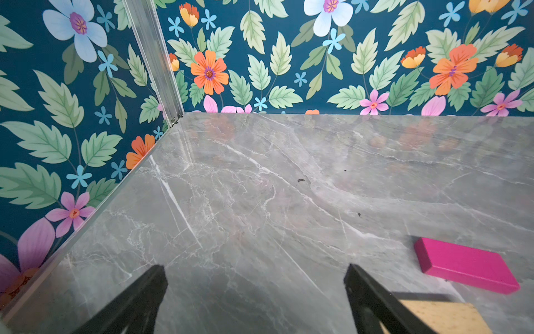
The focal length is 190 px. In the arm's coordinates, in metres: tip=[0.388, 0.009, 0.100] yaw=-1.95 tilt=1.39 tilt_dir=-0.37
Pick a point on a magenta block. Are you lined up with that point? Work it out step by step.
Magenta block: at (473, 267)
Where the gripper would land if lowered vertically: (264, 330)
Error right in the image ≈ 0.182 m
Error up in the image ≈ 0.035 m
Image right, in the arm's axes = (cos(yaw), sin(yaw)) = (cos(-1.95), sin(-1.95)) = (-0.370, -0.929)
Image up, in the arm's axes = (-sin(yaw), cos(yaw)) = (0.929, -0.370)
Move = error right × image right + error up × image up = 0.182 × (-0.370, -0.929) + 0.035 × (0.929, -0.370) = (-0.035, -0.182) m
New position = tip + move = (0.388, 0.009) + (-0.035, -0.182) = (0.353, -0.173) m
Distance to move = √((-0.035)² + (-0.182)²) = 0.185 m
Lined up (within 0.02 m)? 0.185 ≥ 0.02, so no
